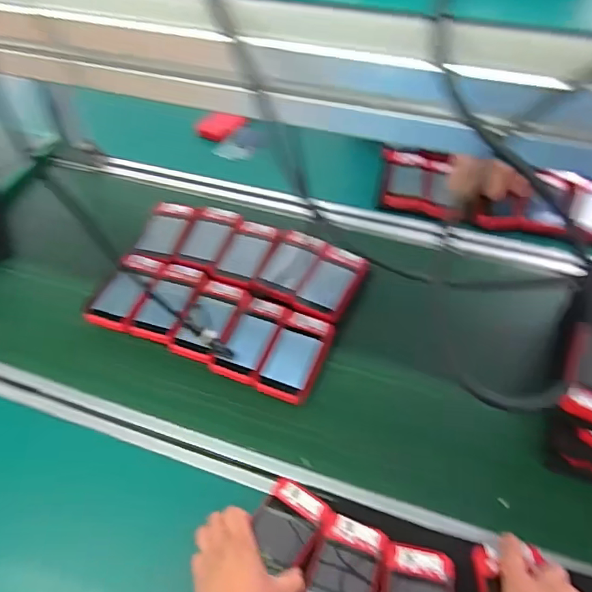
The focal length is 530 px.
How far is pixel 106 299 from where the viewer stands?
0.71m

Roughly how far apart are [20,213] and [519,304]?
0.81 m

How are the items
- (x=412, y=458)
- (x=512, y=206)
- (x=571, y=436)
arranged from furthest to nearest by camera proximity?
(x=512, y=206) → (x=412, y=458) → (x=571, y=436)

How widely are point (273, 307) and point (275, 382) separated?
4.19 inches

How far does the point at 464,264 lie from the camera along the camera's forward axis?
0.83 meters

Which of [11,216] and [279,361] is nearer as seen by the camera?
[279,361]

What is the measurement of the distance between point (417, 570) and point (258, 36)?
478mm

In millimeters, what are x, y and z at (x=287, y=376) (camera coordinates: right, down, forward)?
(-11, 99, 640)

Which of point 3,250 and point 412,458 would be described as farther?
point 3,250

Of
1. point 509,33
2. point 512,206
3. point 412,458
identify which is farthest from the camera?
point 512,206

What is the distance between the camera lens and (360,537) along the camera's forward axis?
0.52 m

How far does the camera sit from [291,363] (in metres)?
0.65

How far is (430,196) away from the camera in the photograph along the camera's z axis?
852mm

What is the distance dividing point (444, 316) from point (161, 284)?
448 millimetres

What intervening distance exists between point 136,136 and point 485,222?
0.63 meters

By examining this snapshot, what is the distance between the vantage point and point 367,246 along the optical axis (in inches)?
35.25

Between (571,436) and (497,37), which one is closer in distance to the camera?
(497,37)

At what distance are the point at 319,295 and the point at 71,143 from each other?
559 mm

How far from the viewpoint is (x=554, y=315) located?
744mm

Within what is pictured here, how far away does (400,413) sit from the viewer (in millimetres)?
646

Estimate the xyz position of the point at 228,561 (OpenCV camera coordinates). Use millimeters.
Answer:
(-62, 242, 471)

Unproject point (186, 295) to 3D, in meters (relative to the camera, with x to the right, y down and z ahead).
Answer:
(-0.153, 0.000, 0.726)

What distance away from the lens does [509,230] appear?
32.48 inches
